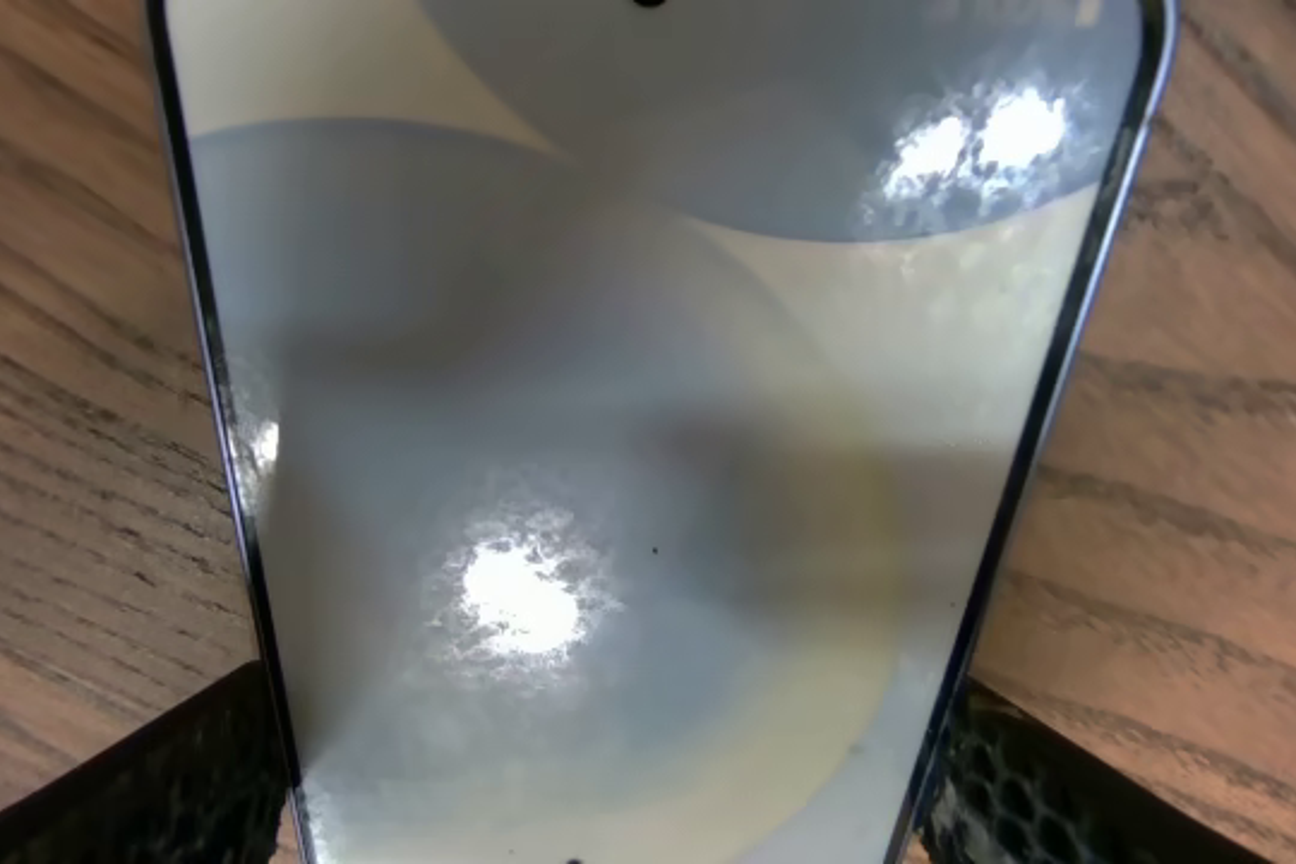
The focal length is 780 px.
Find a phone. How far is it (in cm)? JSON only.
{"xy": [649, 255], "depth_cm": 6.3}
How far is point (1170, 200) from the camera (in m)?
0.068
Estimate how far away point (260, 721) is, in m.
0.086
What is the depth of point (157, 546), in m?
0.088
